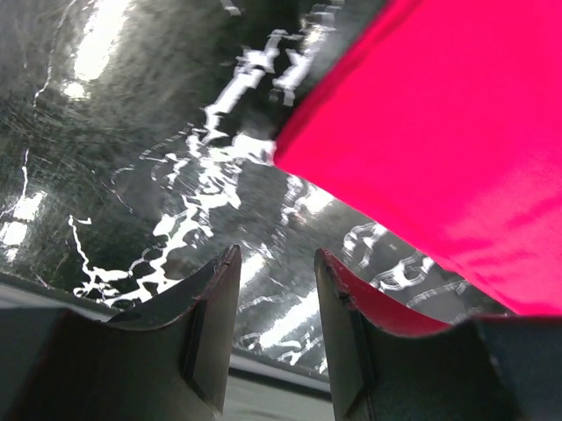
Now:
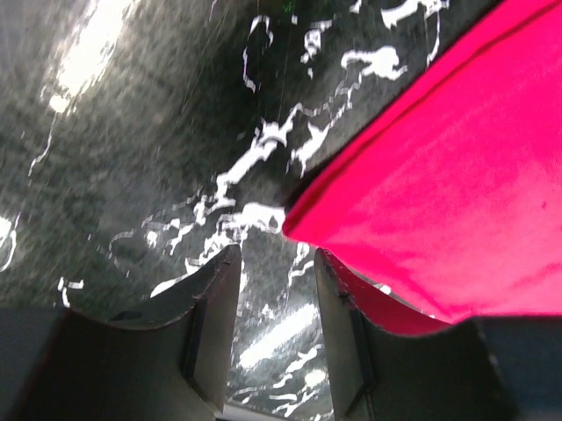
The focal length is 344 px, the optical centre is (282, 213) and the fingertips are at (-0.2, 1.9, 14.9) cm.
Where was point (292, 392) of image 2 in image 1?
[296, 339]
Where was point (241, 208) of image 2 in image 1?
[231, 140]
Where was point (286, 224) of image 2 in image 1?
[276, 156]
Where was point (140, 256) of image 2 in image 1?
[141, 191]
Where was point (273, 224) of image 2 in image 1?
[264, 158]
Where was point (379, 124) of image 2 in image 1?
[361, 45]
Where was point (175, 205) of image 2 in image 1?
[169, 138]
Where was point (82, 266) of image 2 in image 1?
[88, 202]
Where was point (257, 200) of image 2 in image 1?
[247, 131]
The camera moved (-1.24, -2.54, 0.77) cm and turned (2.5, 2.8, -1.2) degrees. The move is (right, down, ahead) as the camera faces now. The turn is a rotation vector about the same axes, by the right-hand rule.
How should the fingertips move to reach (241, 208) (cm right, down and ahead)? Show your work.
Match in image 1: (231, 140)
Lens distortion: small
With the camera's turn undone = (231, 140) rotated by (-2.5, -2.8, 1.2) degrees = (216, 154)
Shift in y = 154 - 208 = -54 px
Pixels from centre = 154 - 213 = -59 px
Depth = (focal length * move down - pixels from centre * move ahead) / shift = (344 * (-2.54) - (-59) * 0.77) / (-54) = (-873.76 - (-45.43)) / (-54) = -828.33 / (-54) = 15.3 cm
Right of the camera = (x - centre x) * depth / focal length = (241 - 282) * 15.3 / 344 = -1.8 cm
Down from the camera = (y - centre y) * depth / focal length = (208 - 213) * 15.3 / 344 = -0.2 cm
Offset = (right, down, depth) - fingertips = (-1.8, -0.2, 15.3) - (-0.2, 1.9, 14.9) = (-1.6, -2.1, 0.4) cm
If I closed now, would that point be between the fingertips? no
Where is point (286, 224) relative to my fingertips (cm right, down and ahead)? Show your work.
Match in image 1: (276, 156)
Lens distortion: small
With the camera's turn undone = (276, 156) rotated by (-2.5, -2.8, 1.2) degrees = (260, 171)
Shift in y = 171 - 224 = -53 px
Pixels from centre = 171 - 213 = -42 px
Depth = (focal length * move down - pixels from centre * move ahead) / shift = (344 * (-2.54) - (-42) * 0.77) / (-53) = (-873.76 - (-32.34)) / (-53) = -841.42 / (-53) = 15.9 cm
Right of the camera = (x - centre x) * depth / focal length = (286 - 282) * 15.9 / 344 = 0.2 cm
Down from the camera = (y - centre y) * depth / focal length = (224 - 213) * 15.9 / 344 = 0.5 cm
Offset = (right, down, depth) - fingertips = (0.2, 0.5, 15.9) - (-0.2, 1.9, 14.9) = (0.4, -1.4, 1.0) cm
If I closed now, would that point be between the fingertips? no
